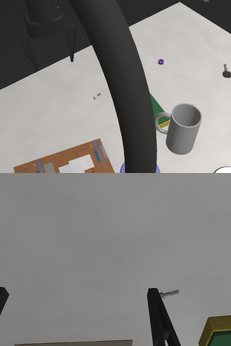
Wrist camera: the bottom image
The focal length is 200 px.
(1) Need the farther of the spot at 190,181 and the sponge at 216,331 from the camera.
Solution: the sponge at 216,331
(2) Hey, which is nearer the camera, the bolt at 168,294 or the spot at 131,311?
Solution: the bolt at 168,294
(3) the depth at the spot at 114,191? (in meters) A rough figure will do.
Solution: 0.15 meters
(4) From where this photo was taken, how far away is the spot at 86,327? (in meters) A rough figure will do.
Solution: 0.30 meters
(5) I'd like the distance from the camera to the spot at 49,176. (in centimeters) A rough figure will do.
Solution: 14 centimeters
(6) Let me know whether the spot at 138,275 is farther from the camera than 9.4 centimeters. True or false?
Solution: true
